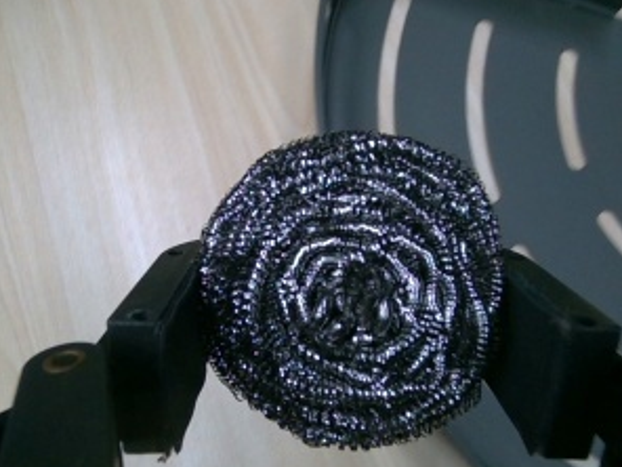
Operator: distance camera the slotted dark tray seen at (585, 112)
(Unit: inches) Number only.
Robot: 8.3
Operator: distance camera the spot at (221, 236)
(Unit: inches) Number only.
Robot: 2.8
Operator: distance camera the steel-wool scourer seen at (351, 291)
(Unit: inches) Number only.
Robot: 2.6
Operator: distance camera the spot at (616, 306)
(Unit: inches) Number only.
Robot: 7.7
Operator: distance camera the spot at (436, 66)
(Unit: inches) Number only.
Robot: 8.5
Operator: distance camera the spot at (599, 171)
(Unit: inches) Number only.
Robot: 8.1
